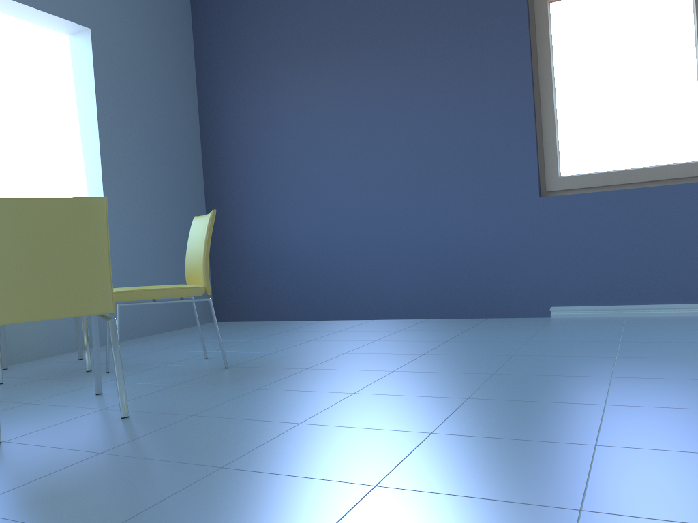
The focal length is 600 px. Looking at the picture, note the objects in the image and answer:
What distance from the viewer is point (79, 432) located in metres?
1.77

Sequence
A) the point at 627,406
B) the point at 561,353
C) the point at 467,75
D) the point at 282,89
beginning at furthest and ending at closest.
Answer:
1. the point at 282,89
2. the point at 467,75
3. the point at 561,353
4. the point at 627,406

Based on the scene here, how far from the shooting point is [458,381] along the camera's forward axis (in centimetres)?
209

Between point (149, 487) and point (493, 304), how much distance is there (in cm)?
277

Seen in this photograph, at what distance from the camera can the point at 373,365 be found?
249 centimetres

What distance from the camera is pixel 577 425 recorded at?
1.51m

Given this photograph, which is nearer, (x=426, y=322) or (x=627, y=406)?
(x=627, y=406)

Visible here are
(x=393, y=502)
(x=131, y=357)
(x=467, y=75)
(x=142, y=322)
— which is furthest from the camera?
(x=142, y=322)

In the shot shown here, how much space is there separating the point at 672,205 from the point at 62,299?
3018mm

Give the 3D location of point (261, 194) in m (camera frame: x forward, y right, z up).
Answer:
(4.43, -0.64, 0.49)

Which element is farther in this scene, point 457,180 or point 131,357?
point 457,180

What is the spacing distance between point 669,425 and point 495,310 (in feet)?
7.42

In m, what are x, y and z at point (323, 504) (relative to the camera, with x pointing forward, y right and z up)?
(1.15, -0.05, -0.46)

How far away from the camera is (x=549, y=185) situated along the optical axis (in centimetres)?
359

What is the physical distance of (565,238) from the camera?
11.5 feet

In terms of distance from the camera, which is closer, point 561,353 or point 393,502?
point 393,502

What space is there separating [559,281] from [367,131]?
157cm

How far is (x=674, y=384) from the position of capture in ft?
6.06

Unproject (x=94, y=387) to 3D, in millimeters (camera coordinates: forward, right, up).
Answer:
(2429, -1023, -508)

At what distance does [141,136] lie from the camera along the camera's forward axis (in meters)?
4.11

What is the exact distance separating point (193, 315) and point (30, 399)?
2193 millimetres

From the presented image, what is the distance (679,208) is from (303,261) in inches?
93.2

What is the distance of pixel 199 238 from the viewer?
9.11 feet
